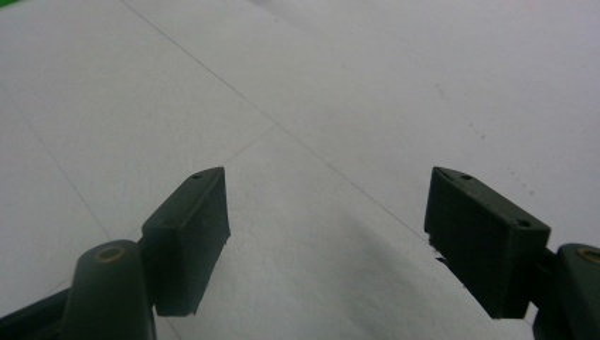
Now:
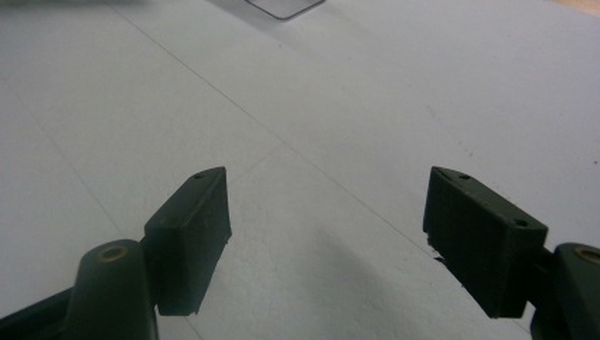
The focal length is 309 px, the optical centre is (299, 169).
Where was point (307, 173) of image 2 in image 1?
[301, 157]
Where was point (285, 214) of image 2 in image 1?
[275, 202]
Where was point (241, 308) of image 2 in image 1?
[224, 304]
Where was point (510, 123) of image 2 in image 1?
[528, 103]
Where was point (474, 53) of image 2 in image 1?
[490, 26]
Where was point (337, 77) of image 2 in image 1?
[337, 53]
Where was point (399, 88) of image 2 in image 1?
[405, 65]
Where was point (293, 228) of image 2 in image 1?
[284, 218]
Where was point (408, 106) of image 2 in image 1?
[414, 85]
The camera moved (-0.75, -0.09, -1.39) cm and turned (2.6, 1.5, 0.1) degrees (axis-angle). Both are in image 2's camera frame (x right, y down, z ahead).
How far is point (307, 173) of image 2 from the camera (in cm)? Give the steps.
Match in image 1: (301, 157)
Lens distortion: small
Corrected for the turn = (301, 157) rotated by (-2.6, -1.5, -0.1) degrees = (293, 171)
Shift in x = 293 - 307 = -14 px
Pixels from centre = 293 - 299 = -6 px
Depth = (focal length * move right - pixels from centre * move ahead) / shift = (309 * (-0.75) - (-6) * (-1.39)) / (-14) = (-231.75 - 8.34) / (-14) = -240.09 / (-14) = 17.1 cm
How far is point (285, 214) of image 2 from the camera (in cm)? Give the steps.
Match in image 1: (275, 202)
Lens distortion: small
Corrected for the turn = (275, 202) rotated by (-2.6, -1.5, -0.1) degrees = (267, 216)
Shift in x = 267 - 285 = -18 px
Pixels from centre = 267 - 299 = -32 px
Depth = (focal length * move right - pixels from centre * move ahead) / shift = (309 * (-0.75) - (-32) * (-1.39)) / (-18) = (-231.75 - 44.48) / (-18) = -276.23 / (-18) = 15.3 cm
